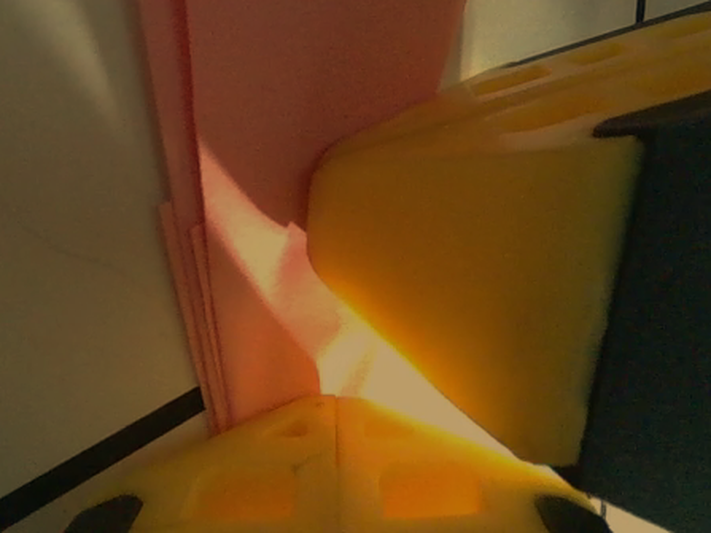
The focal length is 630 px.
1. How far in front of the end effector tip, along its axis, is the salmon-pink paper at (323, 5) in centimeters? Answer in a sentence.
Along where the gripper points, the separation between its tips and the salmon-pink paper at (323, 5) is 0.9 cm.
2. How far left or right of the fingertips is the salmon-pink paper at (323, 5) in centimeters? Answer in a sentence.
To be in line with the salmon-pink paper at (323, 5), the fingertips should slide 0.1 cm left.
